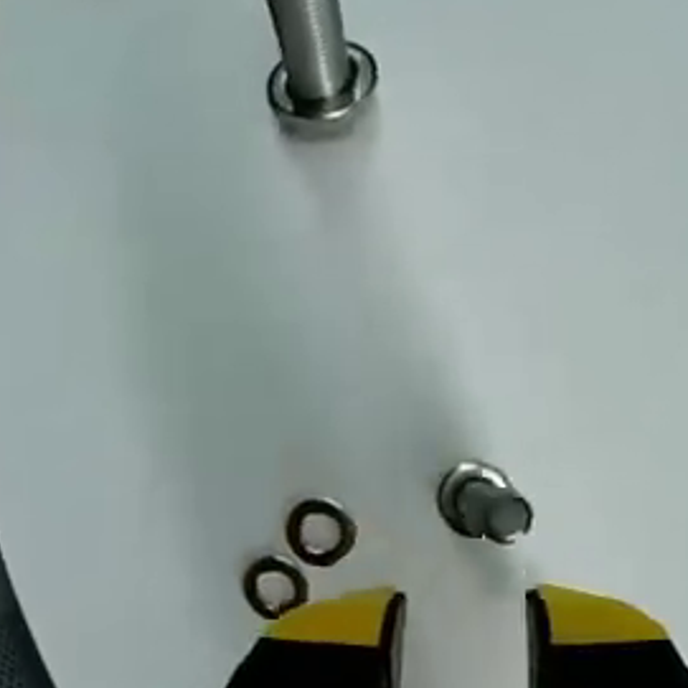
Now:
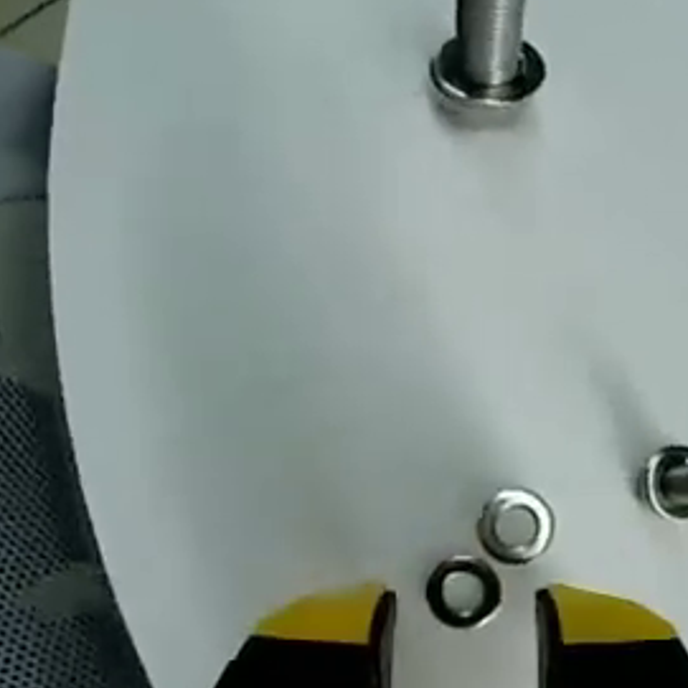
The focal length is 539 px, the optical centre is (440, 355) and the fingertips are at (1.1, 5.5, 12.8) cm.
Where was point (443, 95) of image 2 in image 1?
[277, 109]
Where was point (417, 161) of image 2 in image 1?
[253, 176]
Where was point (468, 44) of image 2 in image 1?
[290, 61]
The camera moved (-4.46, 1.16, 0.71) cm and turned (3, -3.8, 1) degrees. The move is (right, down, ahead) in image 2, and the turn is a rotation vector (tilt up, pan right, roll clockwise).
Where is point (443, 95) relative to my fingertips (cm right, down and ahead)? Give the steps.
Same point in image 1: (277, 109)
Lens distortion: too large to triangulate
Depth: about 15.7 cm
Right of the camera: about 0.1 cm
Down from the camera: about -8.3 cm
Offset = (right, down, depth) - fingertips = (0.1, -8.3, 15.7) - (1.1, 5.5, 12.8) = (-1.0, -13.8, 2.9) cm
Is that point where the fingertips would close? no
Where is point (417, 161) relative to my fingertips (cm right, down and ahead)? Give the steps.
Same point in image 1: (253, 176)
Lens distortion: too large to triangulate
Depth: about 16.5 cm
Right of the camera: about -0.8 cm
Down from the camera: about -6.2 cm
Offset = (right, down, depth) - fingertips = (-0.8, -6.2, 16.5) - (1.1, 5.5, 12.8) = (-1.9, -11.7, 3.7) cm
Is that point where the fingertips would close? no
